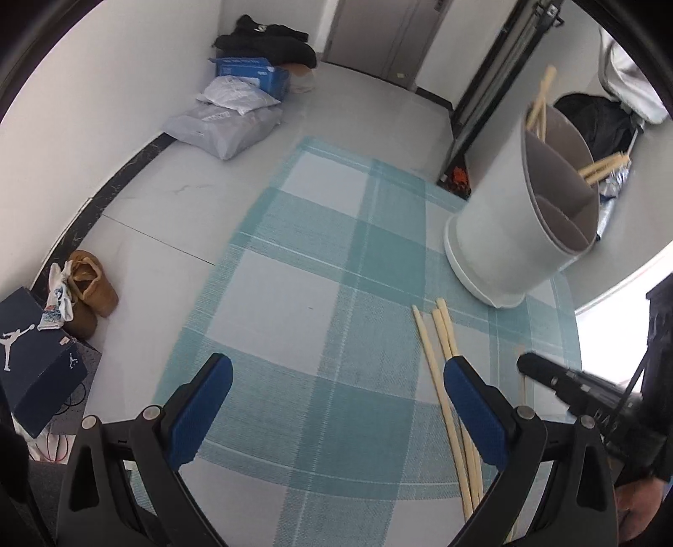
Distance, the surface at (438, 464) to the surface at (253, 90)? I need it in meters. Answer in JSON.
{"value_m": 1.210}

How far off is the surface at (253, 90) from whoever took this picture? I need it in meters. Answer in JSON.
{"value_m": 0.797}

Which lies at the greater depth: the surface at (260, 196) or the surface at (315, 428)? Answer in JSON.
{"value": "surface at (260, 196)"}

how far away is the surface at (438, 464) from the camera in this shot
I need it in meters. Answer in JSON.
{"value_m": 0.142}

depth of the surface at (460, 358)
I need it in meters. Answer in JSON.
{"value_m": 0.098}

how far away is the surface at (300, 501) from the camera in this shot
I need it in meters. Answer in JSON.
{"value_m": 0.114}

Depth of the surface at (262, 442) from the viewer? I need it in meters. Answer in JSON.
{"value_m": 0.127}

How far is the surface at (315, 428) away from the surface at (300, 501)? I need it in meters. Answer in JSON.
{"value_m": 0.050}

